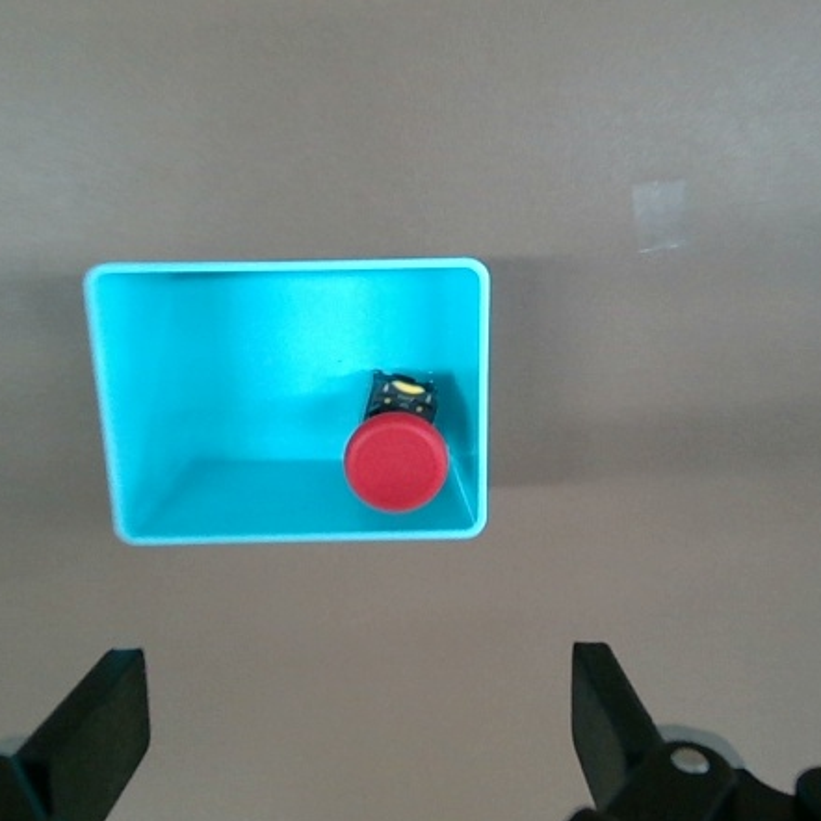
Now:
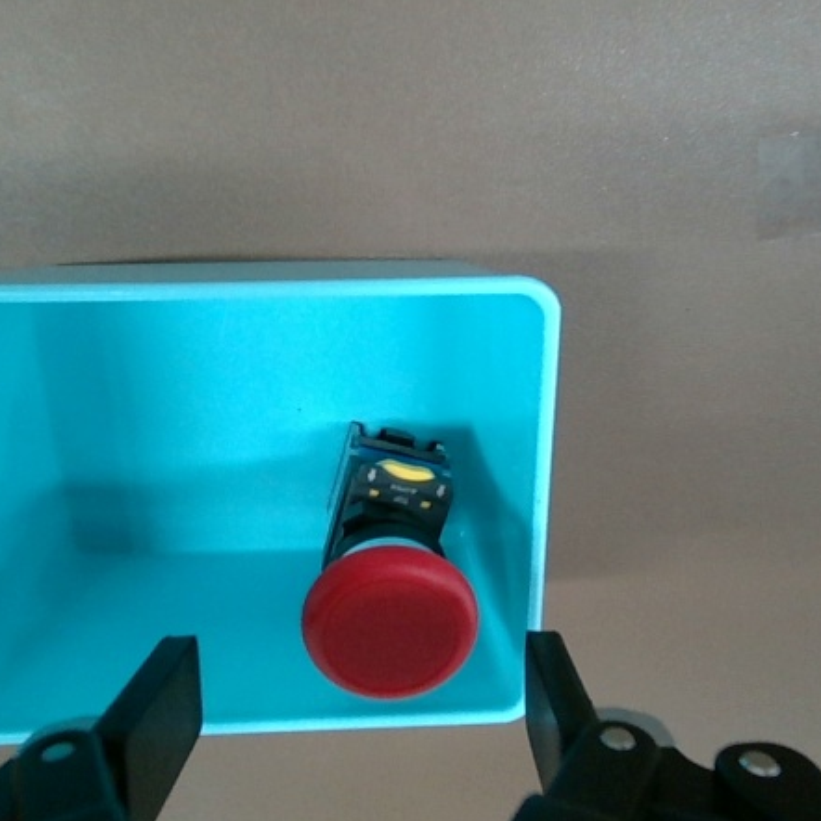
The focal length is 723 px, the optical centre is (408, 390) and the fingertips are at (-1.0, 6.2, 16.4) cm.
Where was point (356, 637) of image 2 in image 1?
[373, 466]
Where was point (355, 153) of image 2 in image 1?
[377, 196]
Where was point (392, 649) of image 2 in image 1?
[394, 474]
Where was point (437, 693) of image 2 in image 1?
[422, 514]
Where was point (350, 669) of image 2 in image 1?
[368, 488]
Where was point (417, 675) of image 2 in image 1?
[409, 494]
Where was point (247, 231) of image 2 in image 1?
[310, 245]
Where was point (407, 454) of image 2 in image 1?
[409, 381]
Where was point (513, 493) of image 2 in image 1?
[469, 397]
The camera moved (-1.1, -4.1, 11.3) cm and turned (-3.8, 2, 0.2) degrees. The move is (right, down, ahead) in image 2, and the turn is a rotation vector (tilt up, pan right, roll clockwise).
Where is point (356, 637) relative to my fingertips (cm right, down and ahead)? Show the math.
Match in image 1: (373, 466)
Lens distortion: small
Without the rotation = (373, 466) rotated by (3.8, -2, -0.2) degrees = (348, 418)
Disparity in y = 418 - 637 = -219 px
Pixels from centre = 418 - 390 = 28 px
Depth = (focal length × move down - pixels from centre × move ahead) / disparity = (723 × (-4.1) - 28 × 11.3) / (-219) = (-2964.3 - 316.4) / (-219) = -3280.7 / (-219) = 15.0 cm
Right of the camera = (x - centre x) × depth / focal length = (356 - 408) × 15.0 / 723 = -1.1 cm
Down from the camera = (y - centre y) × depth / focal length = (637 - 390) × 15.0 / 723 = 5.1 cm
Offset = (right, down, depth) - fingertips = (-1.1, 5.1, 15.0) - (-1.0, 6.2, 16.4) = (-0.1, -1.1, -1.4) cm
Between the fingers? maybe
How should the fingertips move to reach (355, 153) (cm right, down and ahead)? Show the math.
Match in image 1: (377, 196)
Lens distortion: small, but there's too little parallax to triangulate reliably
Depth ≈ 19.4 cm
Right of the camera = (x - centre x) × depth / focal length = (355 - 408) × 19.4 / 723 = -1.4 cm
Down from the camera = (y - centre y) × depth / focal length = (153 - 390) × 19.4 / 723 = -6.4 cm
Offset = (right, down, depth) - fingertips = (-1.4, -6.4, 19.4) - (-1.0, 6.2, 16.4) = (-0.4, -12.6, 3.0) cm
Between the fingers? no
